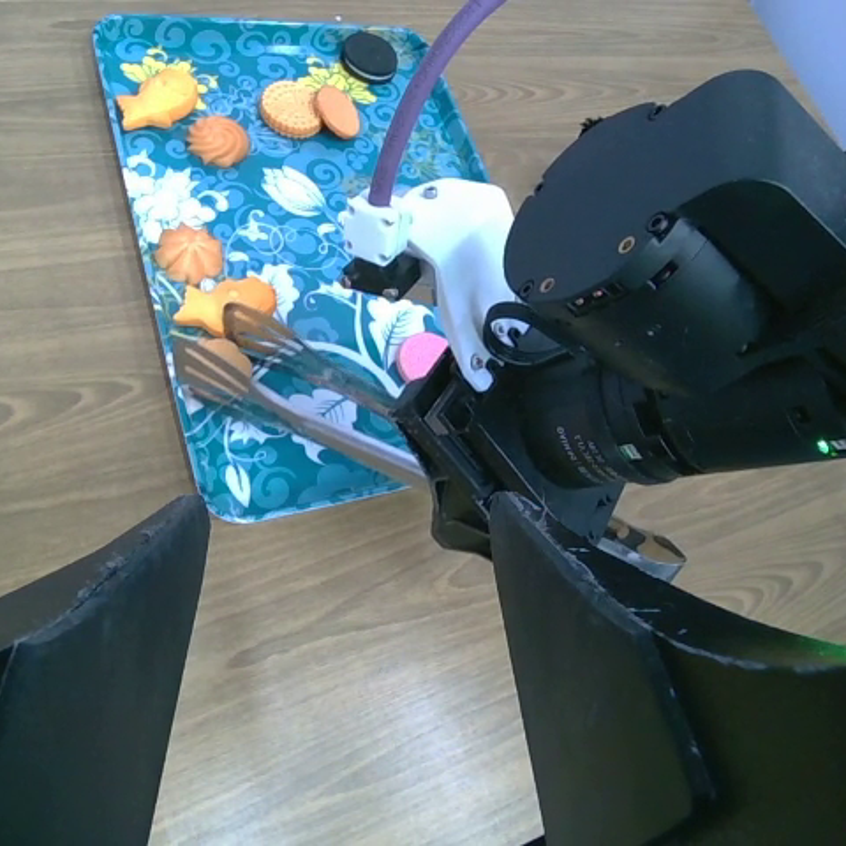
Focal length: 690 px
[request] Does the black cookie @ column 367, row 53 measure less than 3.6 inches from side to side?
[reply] yes
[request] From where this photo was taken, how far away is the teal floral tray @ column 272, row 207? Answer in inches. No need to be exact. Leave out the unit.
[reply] 18
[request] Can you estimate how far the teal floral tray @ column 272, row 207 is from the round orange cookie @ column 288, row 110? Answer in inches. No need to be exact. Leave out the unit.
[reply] 3
